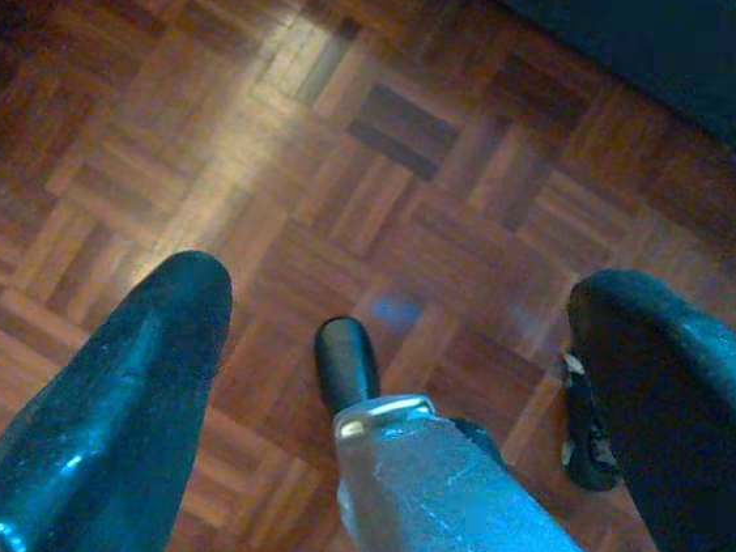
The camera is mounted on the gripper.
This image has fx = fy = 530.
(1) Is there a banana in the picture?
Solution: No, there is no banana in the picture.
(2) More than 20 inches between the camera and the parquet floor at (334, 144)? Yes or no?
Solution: Yes.
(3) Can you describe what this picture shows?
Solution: Two dark gripper fingers hang over a floor, with a black-handled object that has a shiny metal collar between them and a dark item partly hidden at the right.
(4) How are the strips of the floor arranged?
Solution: In a basket-weave pattern
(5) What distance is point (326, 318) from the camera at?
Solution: 25.9 inches.
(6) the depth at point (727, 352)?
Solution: 2.7 inches.
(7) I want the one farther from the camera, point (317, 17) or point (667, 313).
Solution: Point (317, 17).
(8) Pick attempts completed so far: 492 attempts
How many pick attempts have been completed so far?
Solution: 492 attempts
